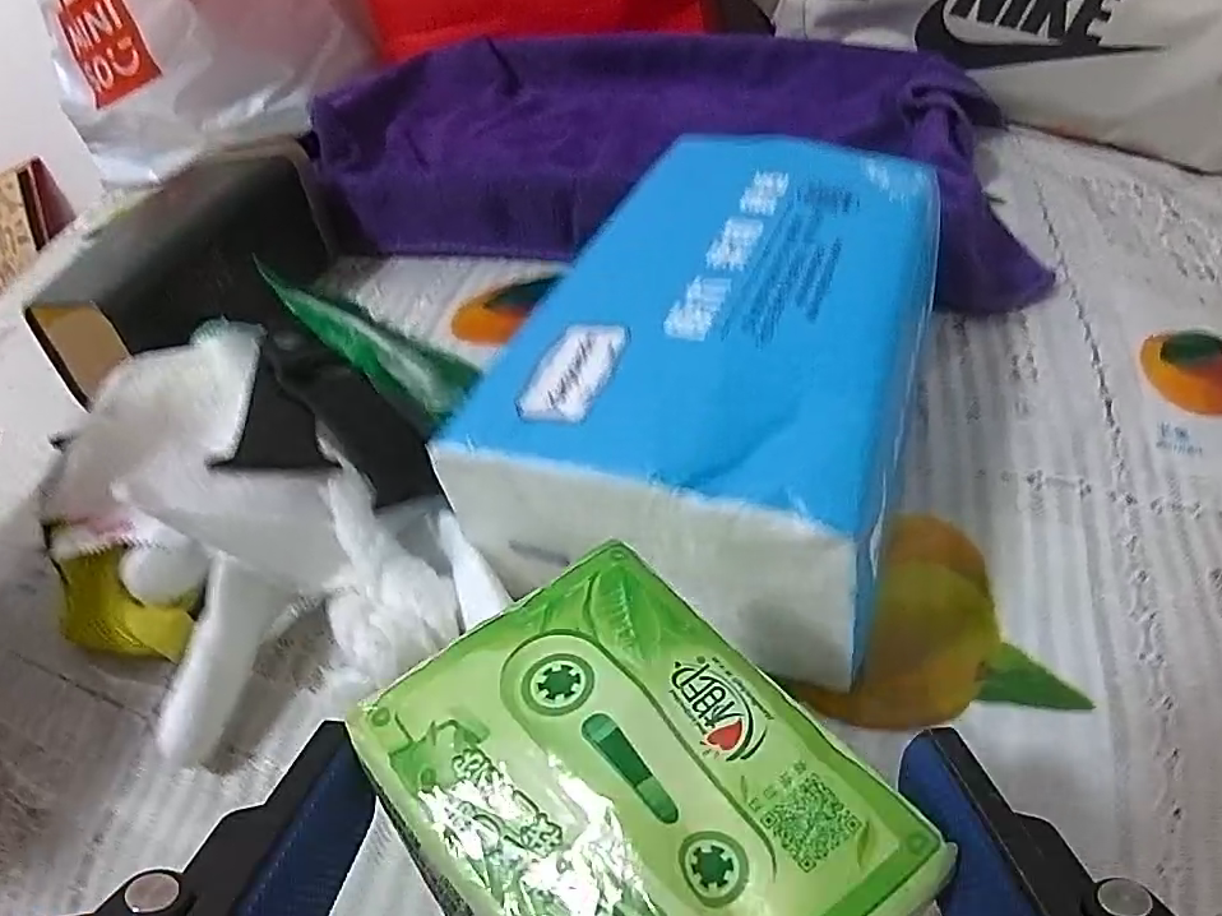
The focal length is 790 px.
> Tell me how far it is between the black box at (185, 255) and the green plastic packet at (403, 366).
4.9 inches.
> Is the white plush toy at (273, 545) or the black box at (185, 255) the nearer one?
The white plush toy.
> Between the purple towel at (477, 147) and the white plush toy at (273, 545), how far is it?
11.8 inches.
